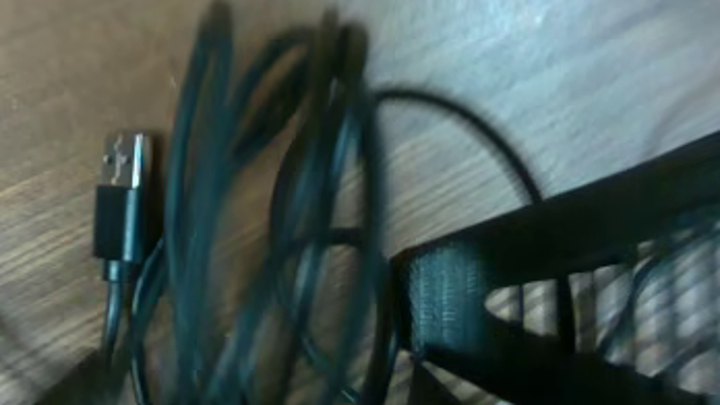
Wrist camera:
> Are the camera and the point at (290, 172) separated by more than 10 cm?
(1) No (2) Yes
(2)
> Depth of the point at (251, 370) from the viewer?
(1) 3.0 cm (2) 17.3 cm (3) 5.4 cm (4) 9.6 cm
(2)
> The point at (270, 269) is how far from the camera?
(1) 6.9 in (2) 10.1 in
(1)
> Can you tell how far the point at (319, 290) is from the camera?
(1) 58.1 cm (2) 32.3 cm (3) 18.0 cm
(3)
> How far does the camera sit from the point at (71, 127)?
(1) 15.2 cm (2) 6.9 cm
(1)
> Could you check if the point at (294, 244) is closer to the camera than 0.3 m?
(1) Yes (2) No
(1)
